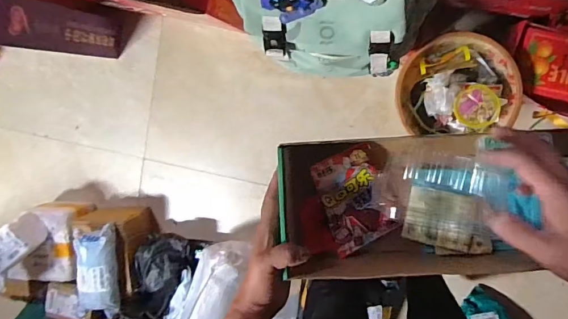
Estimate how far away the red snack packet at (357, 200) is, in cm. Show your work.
Edges: (338, 153), (368, 244)
True size: about 11.2 cm
Apparent size = sqrt((368 - 338)^2 + (244 - 153)^2) = 96 px
Focal length: about 420 px
Distance = focal length * true size / apparent size = 420 * 11.2 / 96 = 49.0 cm
